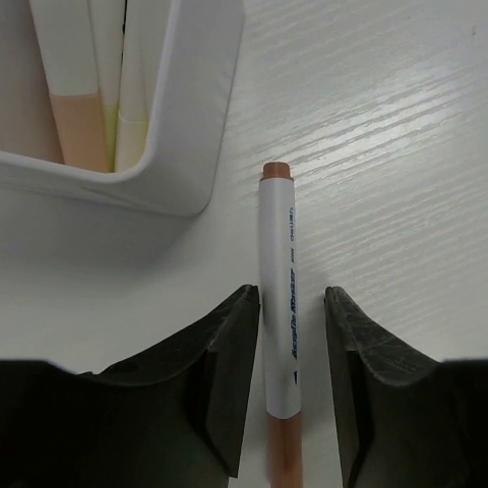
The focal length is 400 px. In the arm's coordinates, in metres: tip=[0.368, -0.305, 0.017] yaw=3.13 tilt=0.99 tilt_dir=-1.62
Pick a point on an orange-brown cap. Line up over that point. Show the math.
Orange-brown cap: pixel (286, 449)
Going straight down, the gripper lands at: (289, 293)
Error right in the image ≈ -0.001 m
Error up in the image ≈ -0.057 m
Image right, in the arm's axes = (cos(yaw), sin(yaw)) = (cos(3.13), sin(3.13)) = (-1.000, 0.012)
Image up, in the arm's axes = (-sin(yaw), cos(yaw)) = (-0.012, -1.000)
Move = error right × image right + error up × image up = -0.001 × (-1.000, 0.012) + (-0.057) × (-0.012, -1.000) = (0.002, 0.057) m
Target = tip + move = (0.368, -0.305) + (0.002, 0.057) = (0.370, -0.248) m
Length of the move = √(0.002² + 0.057²) = 0.057 m
Lined up to begin with (within 0.02 m)? 0.057 ≥ 0.02, so no
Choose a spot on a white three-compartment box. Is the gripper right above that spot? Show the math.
White three-compartment box: pixel (190, 132)
Going straight down, the gripper lands at: (289, 293)
Error right in the image ≈ -0.028 m
Error up in the image ≈ 0.044 m
Image right, in the arm's axes = (cos(yaw), sin(yaw)) = (cos(3.13), sin(3.13)) = (-1.000, 0.012)
Image up, in the arm's axes = (-sin(yaw), cos(yaw)) = (-0.012, -1.000)
Move = error right × image right + error up × image up = -0.028 × (-1.000, 0.012) + 0.044 × (-0.012, -1.000) = (0.027, -0.044) m
Target = tip + move = (0.368, -0.305) + (0.027, -0.044) = (0.395, -0.349) m
Length of the move = √(0.027² + (-0.044)²) = 0.052 m
Lined up (within 0.02 m)? 0.052 ≥ 0.02, so no
